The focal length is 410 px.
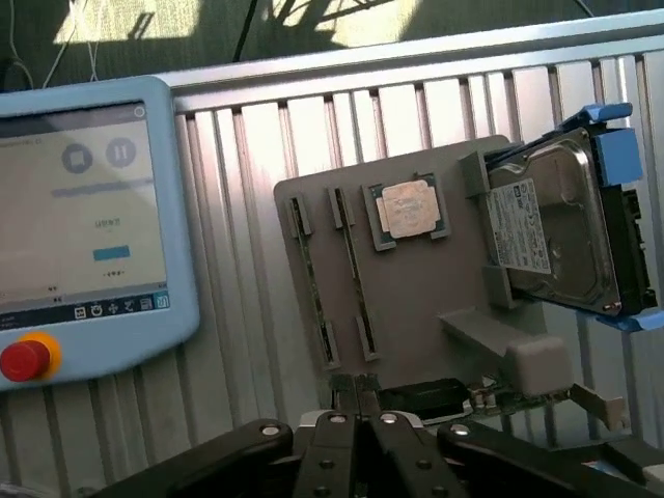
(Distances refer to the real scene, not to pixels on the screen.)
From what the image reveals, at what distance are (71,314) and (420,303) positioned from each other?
280 millimetres

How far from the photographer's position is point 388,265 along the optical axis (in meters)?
0.347

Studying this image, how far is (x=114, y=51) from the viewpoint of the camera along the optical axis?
3.743 feet

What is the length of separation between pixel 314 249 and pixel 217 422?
0.174 meters

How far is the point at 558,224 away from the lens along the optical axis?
23.7cm

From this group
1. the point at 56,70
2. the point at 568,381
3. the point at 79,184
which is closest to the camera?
the point at 568,381

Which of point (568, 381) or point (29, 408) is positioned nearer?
point (568, 381)

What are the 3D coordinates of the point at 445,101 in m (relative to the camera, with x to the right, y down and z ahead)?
(0.100, -0.133, 0.353)

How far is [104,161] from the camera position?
31.7 cm

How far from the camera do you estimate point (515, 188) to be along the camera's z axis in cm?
27.6

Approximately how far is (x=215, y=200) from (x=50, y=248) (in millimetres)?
131

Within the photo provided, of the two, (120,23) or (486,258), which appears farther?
(120,23)

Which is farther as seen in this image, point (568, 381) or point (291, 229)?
point (291, 229)

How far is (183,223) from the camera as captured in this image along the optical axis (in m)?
0.316

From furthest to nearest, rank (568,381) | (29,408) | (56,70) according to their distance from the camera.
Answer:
(56,70)
(29,408)
(568,381)

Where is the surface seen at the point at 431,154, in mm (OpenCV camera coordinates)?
(86, -85, 348)

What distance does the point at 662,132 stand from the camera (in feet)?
1.178

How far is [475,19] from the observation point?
1167mm

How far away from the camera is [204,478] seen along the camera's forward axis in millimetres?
81

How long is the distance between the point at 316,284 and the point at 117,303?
0.157 meters

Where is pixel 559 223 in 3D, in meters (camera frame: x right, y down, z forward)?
(0.133, -0.018, 0.236)

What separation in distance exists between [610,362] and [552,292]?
0.166 meters

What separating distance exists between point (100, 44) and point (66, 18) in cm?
11.6
